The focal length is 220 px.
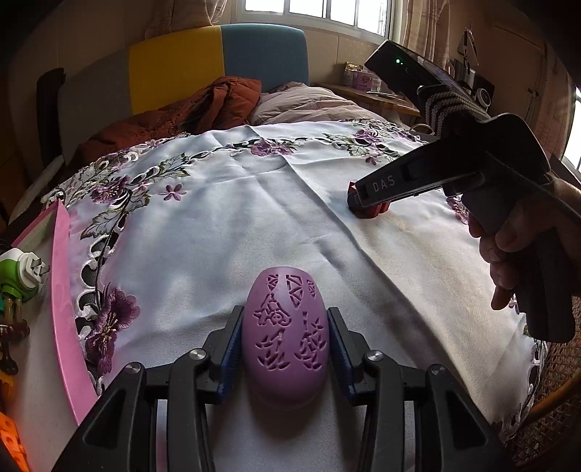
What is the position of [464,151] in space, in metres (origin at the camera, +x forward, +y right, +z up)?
(0.069, 0.082, 0.046)

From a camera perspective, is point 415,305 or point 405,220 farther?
point 405,220

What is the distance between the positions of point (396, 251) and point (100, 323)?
234 mm

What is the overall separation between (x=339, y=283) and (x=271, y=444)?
10.6 cm

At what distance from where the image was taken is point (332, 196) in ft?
0.705

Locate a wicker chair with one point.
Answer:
(552, 392)

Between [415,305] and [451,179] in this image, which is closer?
[451,179]

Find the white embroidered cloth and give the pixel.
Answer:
(225,225)

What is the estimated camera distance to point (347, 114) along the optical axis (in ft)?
1.649

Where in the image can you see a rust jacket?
(189, 109)

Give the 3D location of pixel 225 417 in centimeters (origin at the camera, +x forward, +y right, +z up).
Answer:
(8.4, -2.9, -7.9)

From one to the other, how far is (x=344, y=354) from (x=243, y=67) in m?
0.975

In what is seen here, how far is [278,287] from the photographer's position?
108 millimetres

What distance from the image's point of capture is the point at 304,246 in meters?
0.165

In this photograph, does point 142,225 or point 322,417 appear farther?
point 142,225

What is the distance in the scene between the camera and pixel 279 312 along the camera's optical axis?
0.098 metres

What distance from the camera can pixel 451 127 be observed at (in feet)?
0.228

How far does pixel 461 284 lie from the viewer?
14.5 cm

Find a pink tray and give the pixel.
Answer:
(64,291)

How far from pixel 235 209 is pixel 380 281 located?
0.132 m

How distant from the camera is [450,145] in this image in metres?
0.073
